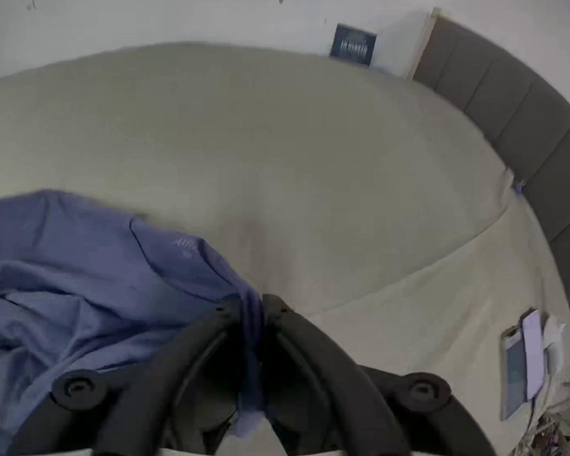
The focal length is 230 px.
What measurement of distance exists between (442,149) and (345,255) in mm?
364

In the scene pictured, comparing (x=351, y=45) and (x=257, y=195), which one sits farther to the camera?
(x=351, y=45)

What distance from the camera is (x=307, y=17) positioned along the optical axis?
0.576 metres

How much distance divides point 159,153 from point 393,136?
0.399m

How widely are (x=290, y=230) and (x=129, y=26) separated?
2.862ft

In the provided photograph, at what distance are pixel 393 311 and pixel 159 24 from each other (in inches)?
37.50

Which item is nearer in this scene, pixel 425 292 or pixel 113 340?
pixel 113 340

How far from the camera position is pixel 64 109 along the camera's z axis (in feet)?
0.893

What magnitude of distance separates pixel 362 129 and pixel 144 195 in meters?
0.363

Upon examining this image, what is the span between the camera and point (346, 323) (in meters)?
0.210

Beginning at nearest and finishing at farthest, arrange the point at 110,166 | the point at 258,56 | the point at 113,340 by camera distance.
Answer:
the point at 113,340 < the point at 110,166 < the point at 258,56

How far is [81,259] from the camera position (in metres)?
0.159

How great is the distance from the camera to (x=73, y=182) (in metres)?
0.206

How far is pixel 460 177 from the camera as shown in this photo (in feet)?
1.208

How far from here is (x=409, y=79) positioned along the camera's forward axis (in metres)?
0.758

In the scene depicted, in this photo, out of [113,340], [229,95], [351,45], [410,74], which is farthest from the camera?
[410,74]

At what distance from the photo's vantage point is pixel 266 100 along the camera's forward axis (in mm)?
377

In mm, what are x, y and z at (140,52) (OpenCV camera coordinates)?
(-429, -522, 472)

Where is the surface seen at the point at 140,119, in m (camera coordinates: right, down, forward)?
(-0.226, -0.167, 0.290)

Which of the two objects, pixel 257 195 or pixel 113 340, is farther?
pixel 257 195

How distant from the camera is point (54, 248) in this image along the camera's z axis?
152 millimetres

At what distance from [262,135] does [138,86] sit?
11.76 inches

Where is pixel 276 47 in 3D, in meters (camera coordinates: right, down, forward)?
(-0.014, -0.634, 0.662)
